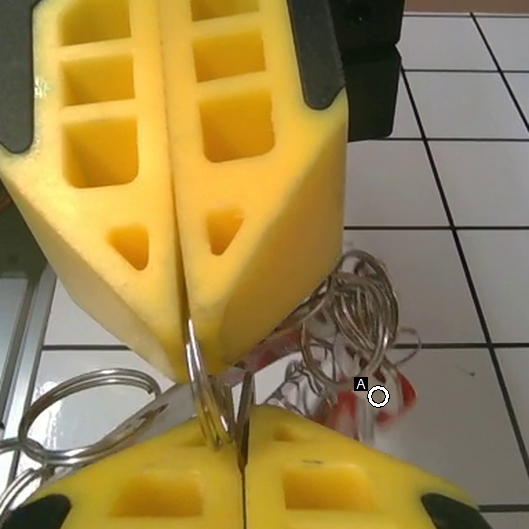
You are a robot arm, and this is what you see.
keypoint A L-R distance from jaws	9 cm right.
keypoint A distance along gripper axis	19 cm.
